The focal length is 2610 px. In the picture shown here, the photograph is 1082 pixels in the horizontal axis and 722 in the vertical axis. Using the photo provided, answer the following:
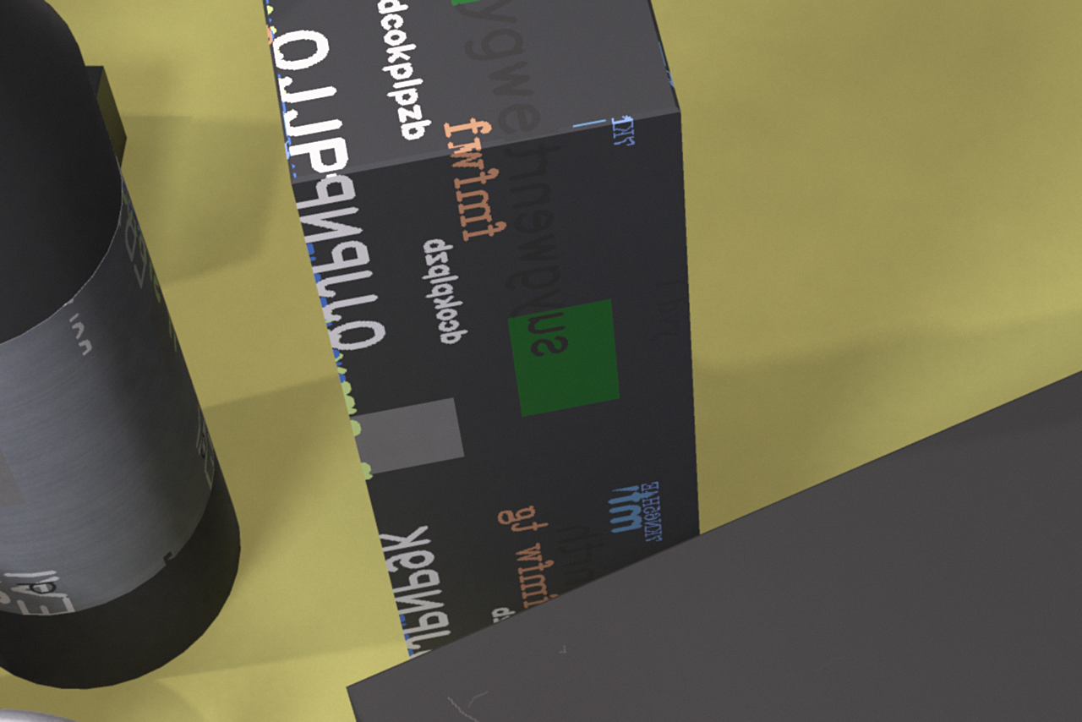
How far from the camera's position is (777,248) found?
72.0 cm

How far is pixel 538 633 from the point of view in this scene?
574 millimetres

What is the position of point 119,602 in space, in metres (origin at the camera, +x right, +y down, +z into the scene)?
(-0.102, 0.058, 0.630)

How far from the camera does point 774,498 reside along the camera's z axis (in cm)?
67.6

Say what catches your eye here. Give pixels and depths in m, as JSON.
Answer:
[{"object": "box", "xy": [498, 287], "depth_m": 0.523}]

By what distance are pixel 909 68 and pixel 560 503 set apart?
22.0 centimetres

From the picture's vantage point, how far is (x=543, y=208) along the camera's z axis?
50.4 cm

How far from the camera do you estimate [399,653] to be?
65.9 centimetres

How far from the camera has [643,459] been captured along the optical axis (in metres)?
0.586

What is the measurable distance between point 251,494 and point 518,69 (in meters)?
0.226

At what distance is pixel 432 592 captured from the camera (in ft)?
2.030

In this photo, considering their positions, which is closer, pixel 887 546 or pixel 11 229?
pixel 11 229

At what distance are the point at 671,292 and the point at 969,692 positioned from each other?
110mm

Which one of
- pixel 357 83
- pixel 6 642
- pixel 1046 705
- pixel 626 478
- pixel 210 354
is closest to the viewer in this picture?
pixel 357 83

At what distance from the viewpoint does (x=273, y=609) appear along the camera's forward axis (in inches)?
26.33

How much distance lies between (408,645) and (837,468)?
4.90 inches

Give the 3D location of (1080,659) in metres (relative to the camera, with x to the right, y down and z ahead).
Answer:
(0.116, 0.064, 0.561)

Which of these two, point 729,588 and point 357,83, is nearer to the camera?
point 357,83
